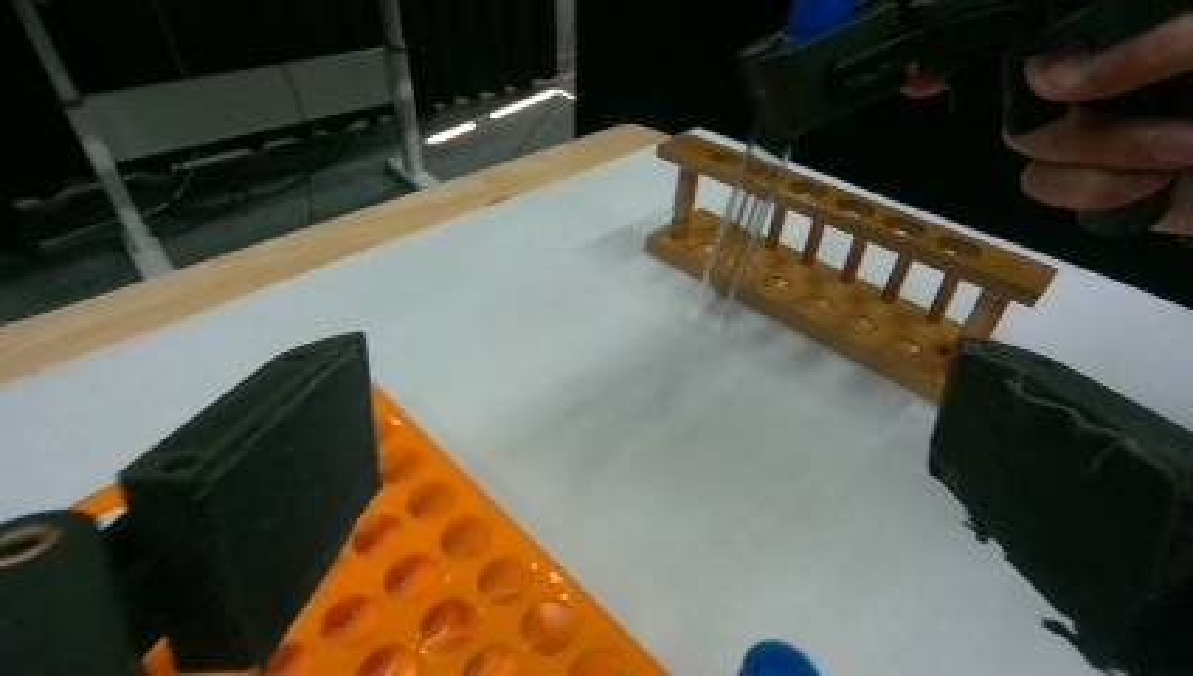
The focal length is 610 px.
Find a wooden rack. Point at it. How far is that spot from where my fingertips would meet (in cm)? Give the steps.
Where the fingertips would meet: at (648, 379), depth ≈ 11.4 cm
Wooden rack: at (896, 336), depth ≈ 37.9 cm
Ahead = object depth - fingertip depth = 37.9 - 11.4 = 26.5 cm
Right of the fingertips ≈ 17.7 cm
Down from the fingertips ≈ -0.9 cm
Total distance = √(ahead² + right² + down²) = √(26.5² + 17.7² + (-0.9)²) = 31.9 cm
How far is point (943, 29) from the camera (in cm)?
16.2
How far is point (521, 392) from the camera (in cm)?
34.7
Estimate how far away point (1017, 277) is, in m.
0.304
